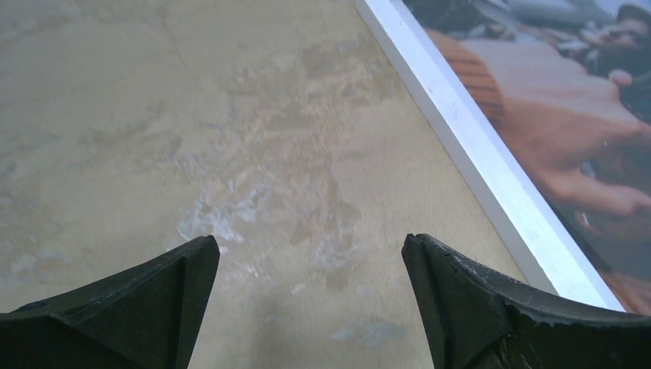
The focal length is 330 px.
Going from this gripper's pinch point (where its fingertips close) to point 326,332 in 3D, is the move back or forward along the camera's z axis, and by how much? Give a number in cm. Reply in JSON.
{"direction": "forward", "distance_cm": 3.6}

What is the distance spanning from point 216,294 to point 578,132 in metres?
0.265

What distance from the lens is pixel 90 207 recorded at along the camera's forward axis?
224mm

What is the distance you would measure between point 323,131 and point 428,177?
0.083 m

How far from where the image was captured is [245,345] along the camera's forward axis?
0.182m

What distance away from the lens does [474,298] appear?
90 mm

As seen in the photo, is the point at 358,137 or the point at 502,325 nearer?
the point at 502,325

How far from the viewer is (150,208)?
0.731ft

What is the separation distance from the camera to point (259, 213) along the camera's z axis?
218mm

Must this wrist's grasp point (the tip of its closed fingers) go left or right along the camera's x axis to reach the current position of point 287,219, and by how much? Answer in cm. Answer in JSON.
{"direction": "left", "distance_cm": 2.0}

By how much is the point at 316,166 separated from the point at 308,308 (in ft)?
0.312

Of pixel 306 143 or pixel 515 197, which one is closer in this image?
pixel 515 197

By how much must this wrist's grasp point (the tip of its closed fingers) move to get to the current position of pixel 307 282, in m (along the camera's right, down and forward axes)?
(-0.006, 0.031, 0.049)

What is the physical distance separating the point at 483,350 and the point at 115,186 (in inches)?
9.67

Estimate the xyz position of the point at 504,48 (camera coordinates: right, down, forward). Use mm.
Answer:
(143, -115, 269)

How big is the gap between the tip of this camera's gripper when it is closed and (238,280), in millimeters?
76

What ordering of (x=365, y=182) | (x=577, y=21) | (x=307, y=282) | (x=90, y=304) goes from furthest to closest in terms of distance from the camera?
(x=577, y=21)
(x=365, y=182)
(x=307, y=282)
(x=90, y=304)

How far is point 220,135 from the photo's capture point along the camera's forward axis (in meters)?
0.249

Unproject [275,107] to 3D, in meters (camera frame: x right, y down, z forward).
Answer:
(-0.043, -0.063, 0.259)

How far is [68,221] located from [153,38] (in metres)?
0.180

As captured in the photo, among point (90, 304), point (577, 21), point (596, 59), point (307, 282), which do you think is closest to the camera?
point (90, 304)

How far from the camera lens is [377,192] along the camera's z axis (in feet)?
0.730

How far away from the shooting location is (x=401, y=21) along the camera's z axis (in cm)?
27.4

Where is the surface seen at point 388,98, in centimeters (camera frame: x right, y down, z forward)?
(4.5, -7.1, 26.0)

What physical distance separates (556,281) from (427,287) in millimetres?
96

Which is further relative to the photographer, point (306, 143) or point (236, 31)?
point (236, 31)

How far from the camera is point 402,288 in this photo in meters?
0.193
